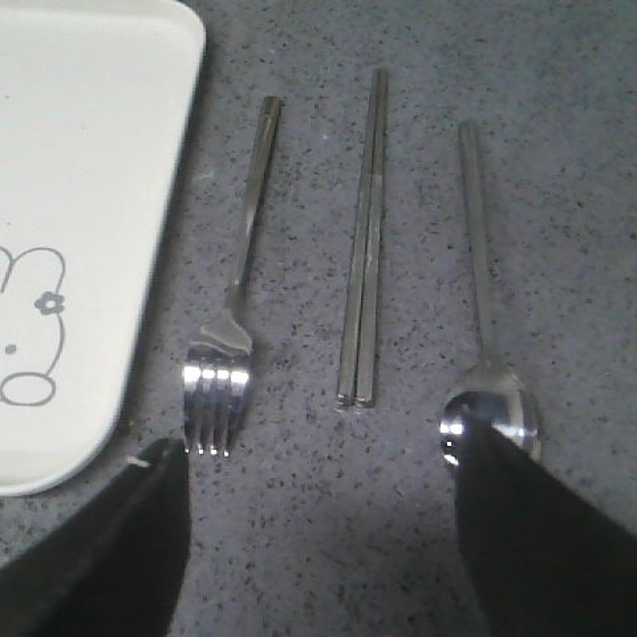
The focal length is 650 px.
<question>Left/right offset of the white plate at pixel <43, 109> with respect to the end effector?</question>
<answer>0.140 meters left</answer>
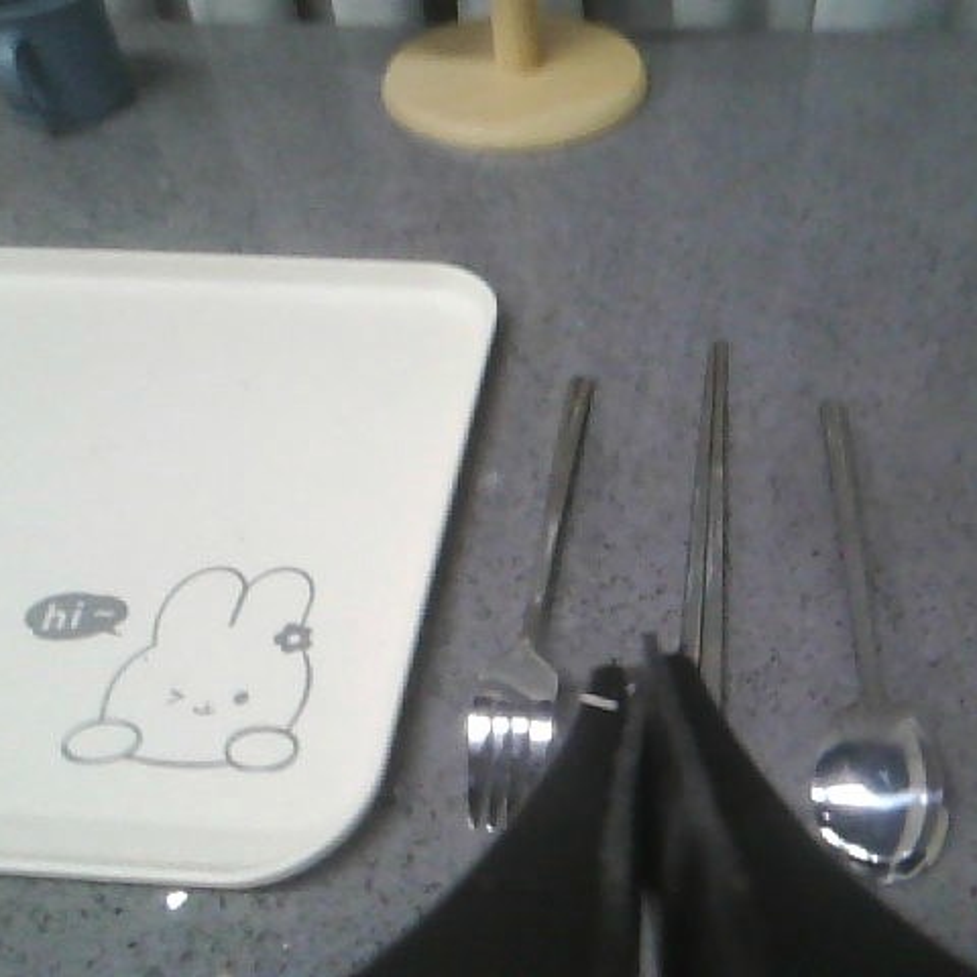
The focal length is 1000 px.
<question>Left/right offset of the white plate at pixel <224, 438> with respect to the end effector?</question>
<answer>0.157 meters left</answer>
